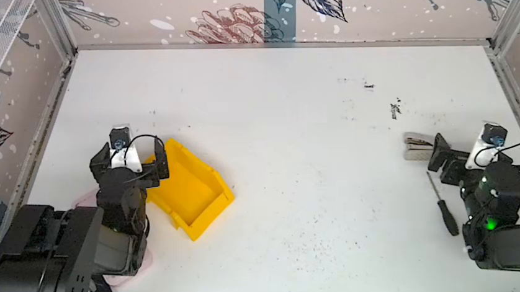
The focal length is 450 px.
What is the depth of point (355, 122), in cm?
107.9
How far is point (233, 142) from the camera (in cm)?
103.4
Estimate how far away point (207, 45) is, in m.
1.267
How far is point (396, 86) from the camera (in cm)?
114.3
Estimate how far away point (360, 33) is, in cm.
125.6
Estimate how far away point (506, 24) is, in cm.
120.4
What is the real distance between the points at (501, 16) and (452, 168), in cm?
58.1
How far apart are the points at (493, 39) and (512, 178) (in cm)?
66.0
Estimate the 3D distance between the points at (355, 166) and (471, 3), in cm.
56.0
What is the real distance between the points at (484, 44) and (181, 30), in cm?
84.0
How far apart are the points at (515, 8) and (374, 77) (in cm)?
40.2
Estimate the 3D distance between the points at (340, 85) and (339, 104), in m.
0.059
